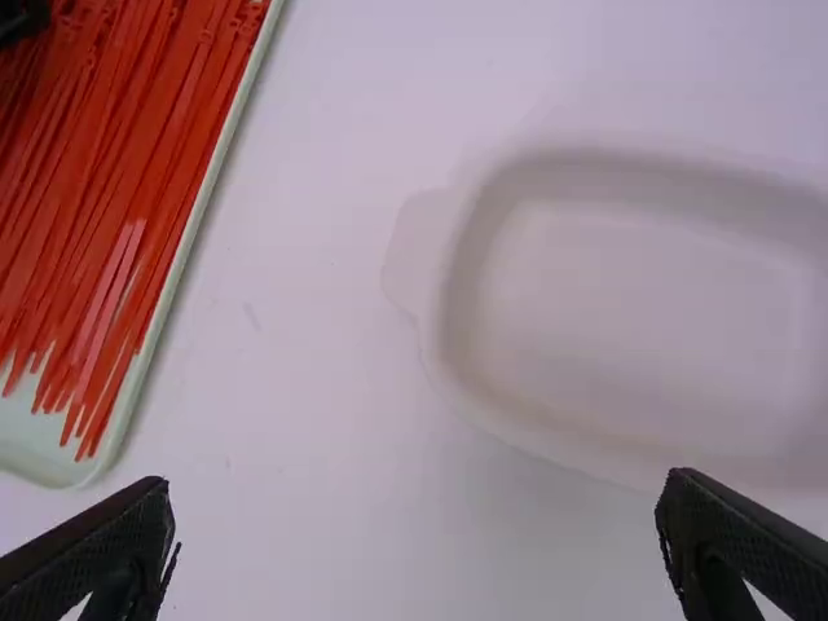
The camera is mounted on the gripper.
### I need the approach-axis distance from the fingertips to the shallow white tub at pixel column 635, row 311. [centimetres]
15.2 centimetres

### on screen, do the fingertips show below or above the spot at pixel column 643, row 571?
Above

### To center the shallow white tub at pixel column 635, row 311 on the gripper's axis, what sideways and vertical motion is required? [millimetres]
Right by 105 millimetres, down by 32 millimetres

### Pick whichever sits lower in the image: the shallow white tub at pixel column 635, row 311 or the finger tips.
The finger tips

